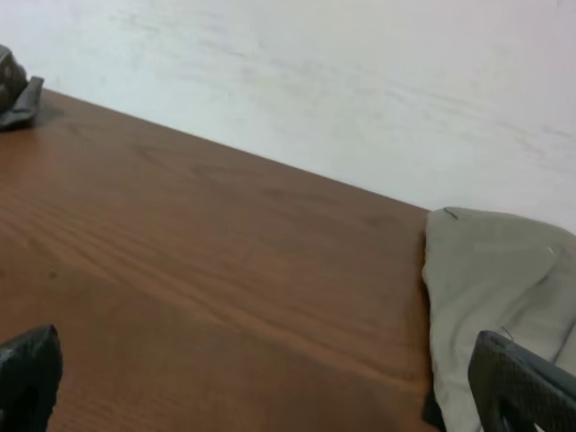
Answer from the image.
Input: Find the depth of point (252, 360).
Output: ~309 mm
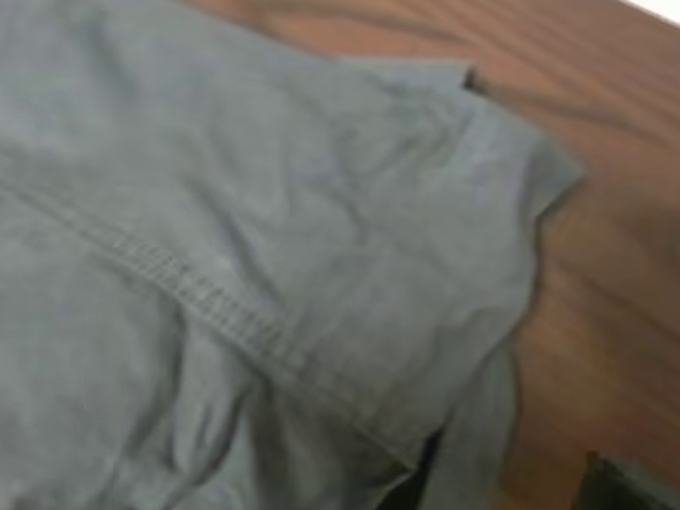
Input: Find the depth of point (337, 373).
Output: ~211 mm
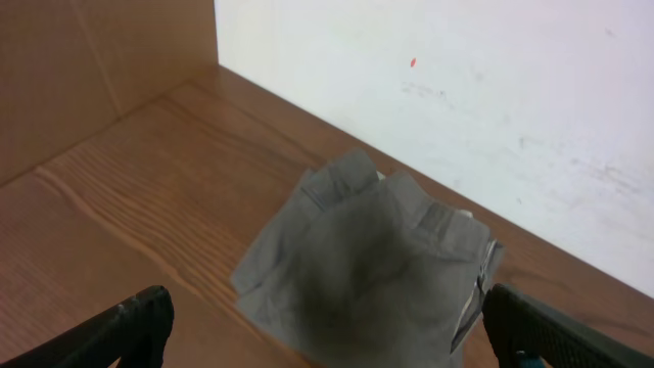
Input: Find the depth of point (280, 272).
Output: ~370 mm
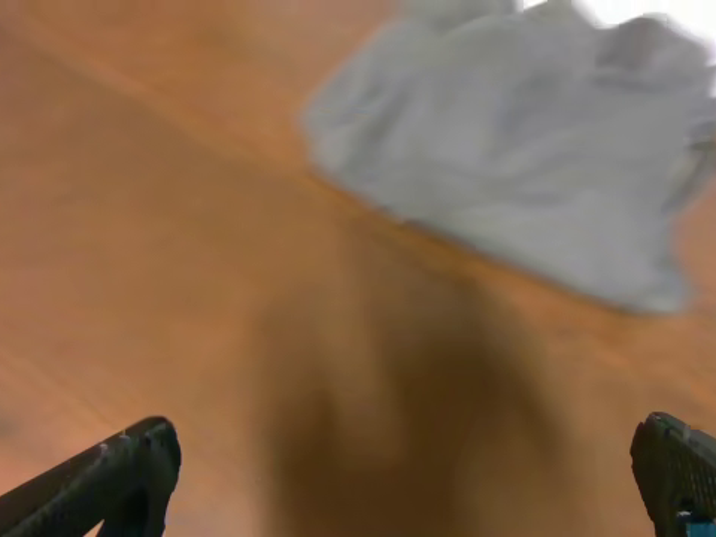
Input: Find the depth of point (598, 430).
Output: ~255 mm
